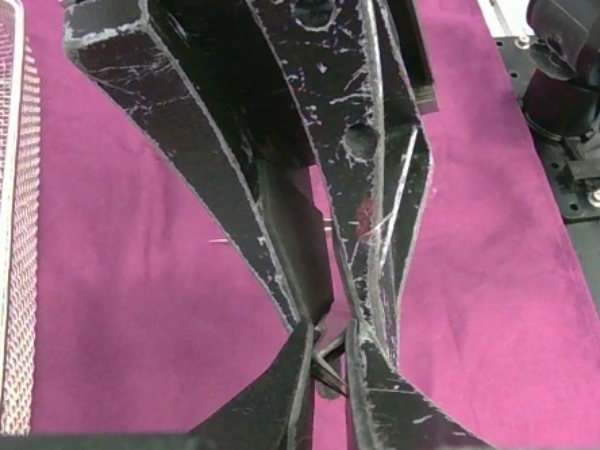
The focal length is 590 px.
Distance from the fingertips to the cloth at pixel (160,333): 24.9 cm.
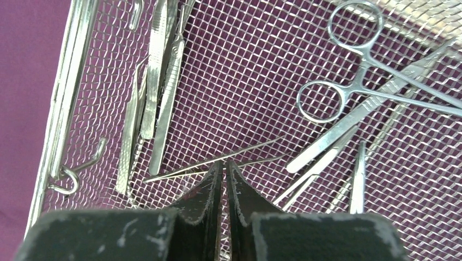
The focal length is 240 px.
Distance from the fingertips to the tweezers at pixel (162,26): 9.7 cm.
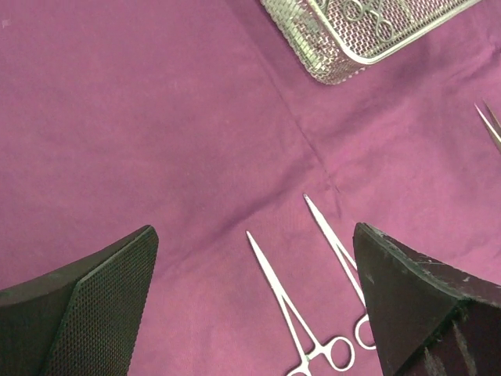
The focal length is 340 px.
Distance from the fingertips to the cloth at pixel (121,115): 19.9 cm.
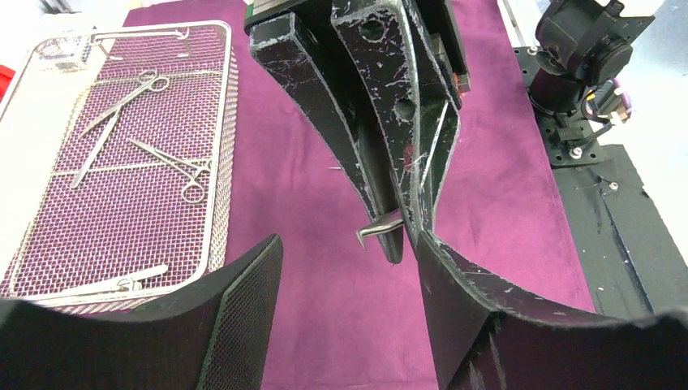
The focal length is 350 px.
Distance from the fingertips to the cloth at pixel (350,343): 21.5 cm.
